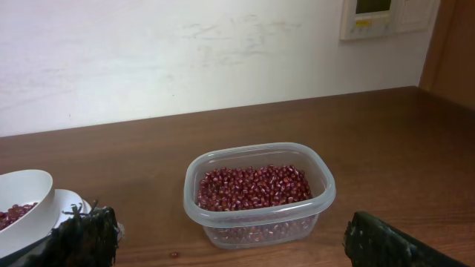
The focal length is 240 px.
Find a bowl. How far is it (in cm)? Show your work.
Location: (240, 229)
Edges: (184, 205), (335, 185)
Size in pixels = √((335 - 184)² + (205 - 185)²) = 152 px
Actual size ≈ 15.4 cm
Distance = focal length × actual size / size in pixels = 240 × 15.4 / 152 = 24.3 cm
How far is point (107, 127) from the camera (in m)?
0.590
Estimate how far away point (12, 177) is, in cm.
29.4
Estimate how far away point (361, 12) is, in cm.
54.1
